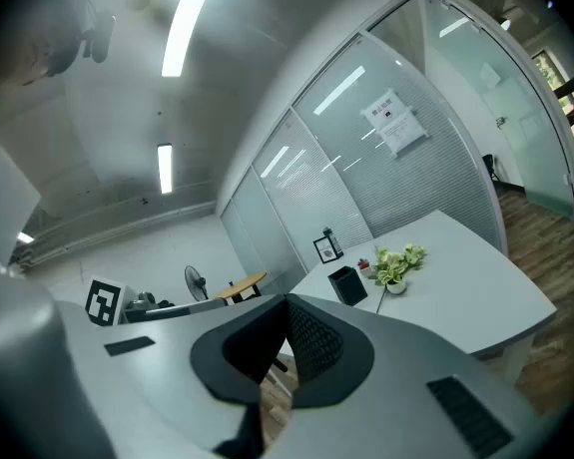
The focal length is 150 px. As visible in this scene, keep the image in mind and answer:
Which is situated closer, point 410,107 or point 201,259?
point 410,107

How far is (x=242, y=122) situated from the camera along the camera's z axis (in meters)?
2.119

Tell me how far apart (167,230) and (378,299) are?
14.761ft

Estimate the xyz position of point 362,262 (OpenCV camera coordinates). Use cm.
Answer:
(33.7, 15.2, 62.6)

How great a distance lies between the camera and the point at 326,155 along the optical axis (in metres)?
1.399

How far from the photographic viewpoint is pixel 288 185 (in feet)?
6.236

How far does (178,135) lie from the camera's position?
7.260 feet

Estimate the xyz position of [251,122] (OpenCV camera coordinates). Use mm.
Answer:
(-561, -1657, 1986)

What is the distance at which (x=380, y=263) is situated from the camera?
1.841 feet

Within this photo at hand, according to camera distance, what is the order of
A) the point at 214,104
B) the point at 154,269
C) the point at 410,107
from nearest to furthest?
the point at 410,107, the point at 214,104, the point at 154,269

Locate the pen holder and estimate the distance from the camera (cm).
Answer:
(347,285), 49.0 cm

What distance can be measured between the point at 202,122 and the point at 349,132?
269.3 centimetres

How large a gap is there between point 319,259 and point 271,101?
7.271 feet

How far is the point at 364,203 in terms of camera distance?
130.4cm

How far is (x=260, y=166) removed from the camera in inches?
85.68

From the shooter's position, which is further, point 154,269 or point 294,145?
point 154,269

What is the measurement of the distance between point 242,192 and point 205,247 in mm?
1983

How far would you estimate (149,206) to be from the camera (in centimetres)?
304.5
